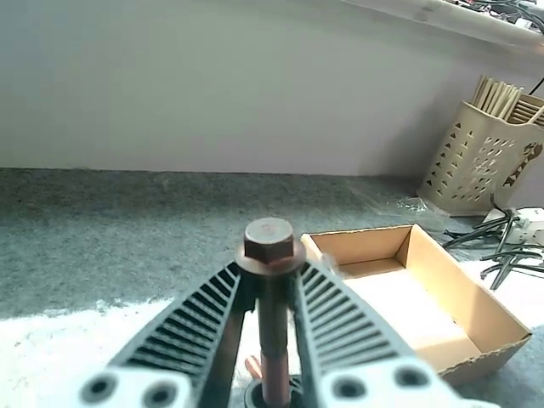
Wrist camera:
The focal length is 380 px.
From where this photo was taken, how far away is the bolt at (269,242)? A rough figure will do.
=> 12 centimeters
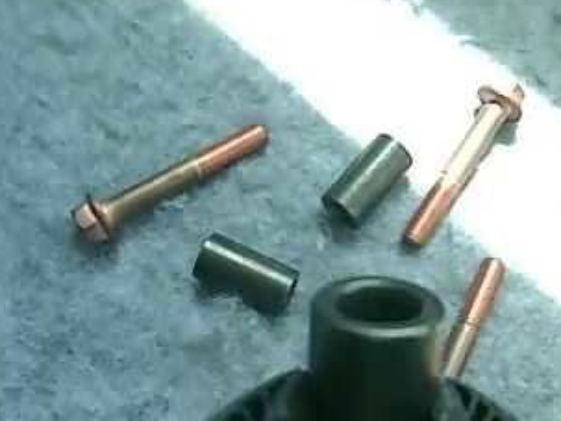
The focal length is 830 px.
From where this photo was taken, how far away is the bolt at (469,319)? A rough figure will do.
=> 29 centimeters
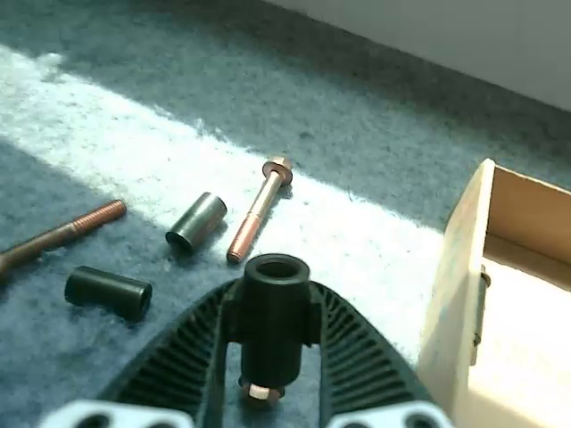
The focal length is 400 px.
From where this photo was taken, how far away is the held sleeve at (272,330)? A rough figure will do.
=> 11 centimeters
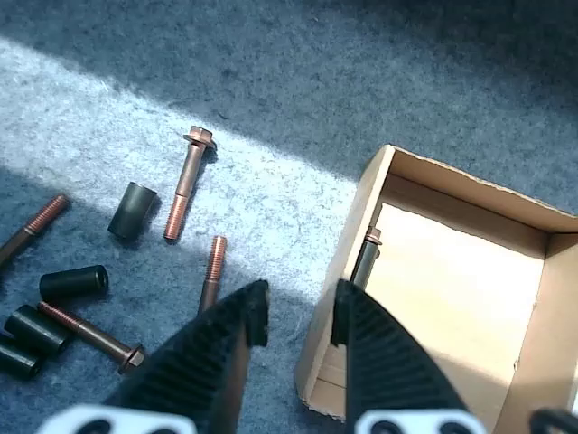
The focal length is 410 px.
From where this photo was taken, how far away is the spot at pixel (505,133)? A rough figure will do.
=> 29 centimeters
